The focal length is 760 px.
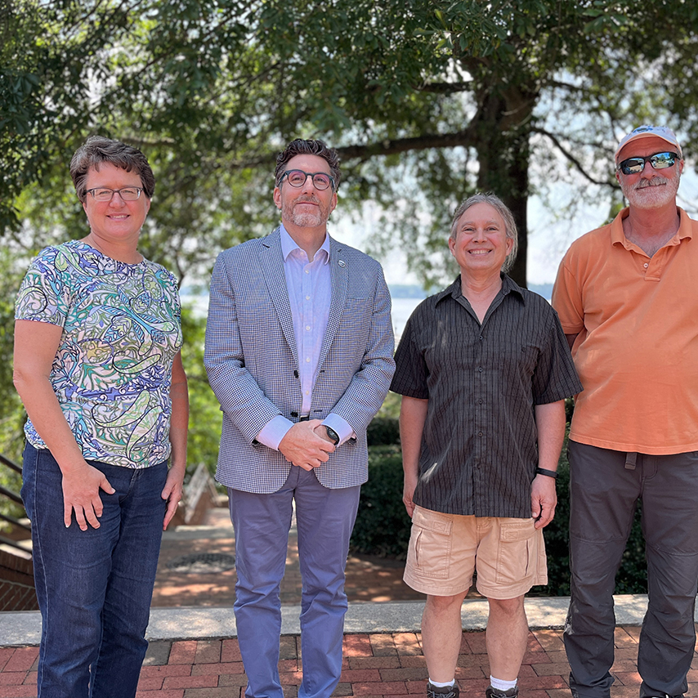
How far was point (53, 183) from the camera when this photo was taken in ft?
25.3

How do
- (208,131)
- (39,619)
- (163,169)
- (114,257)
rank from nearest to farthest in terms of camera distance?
1. (114,257)
2. (39,619)
3. (208,131)
4. (163,169)

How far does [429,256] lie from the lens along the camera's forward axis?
9467 mm

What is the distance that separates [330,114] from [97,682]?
322 cm

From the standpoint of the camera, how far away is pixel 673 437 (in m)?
2.83

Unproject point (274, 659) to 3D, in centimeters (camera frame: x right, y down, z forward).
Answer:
(-28, 115, 282)

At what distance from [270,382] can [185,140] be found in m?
4.71

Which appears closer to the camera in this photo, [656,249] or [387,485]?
[656,249]

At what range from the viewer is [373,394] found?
9.29 ft

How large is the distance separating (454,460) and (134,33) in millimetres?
5028

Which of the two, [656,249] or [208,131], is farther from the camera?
[208,131]

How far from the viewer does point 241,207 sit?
28.9 feet

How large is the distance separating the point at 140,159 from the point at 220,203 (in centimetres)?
627

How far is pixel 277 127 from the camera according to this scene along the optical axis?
25.7 ft

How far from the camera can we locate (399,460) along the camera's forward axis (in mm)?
6749

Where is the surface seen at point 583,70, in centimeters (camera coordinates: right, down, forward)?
(236, -281, 762)

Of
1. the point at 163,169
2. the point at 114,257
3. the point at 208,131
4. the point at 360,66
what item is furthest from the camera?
the point at 163,169

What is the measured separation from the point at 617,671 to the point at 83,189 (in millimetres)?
3015

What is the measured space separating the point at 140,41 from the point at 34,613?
458 centimetres

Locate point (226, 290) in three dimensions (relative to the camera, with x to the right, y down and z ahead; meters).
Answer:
(-0.45, -0.22, 2.82)

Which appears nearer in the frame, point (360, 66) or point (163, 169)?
point (360, 66)

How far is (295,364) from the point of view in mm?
2792

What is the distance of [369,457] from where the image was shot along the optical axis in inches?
281
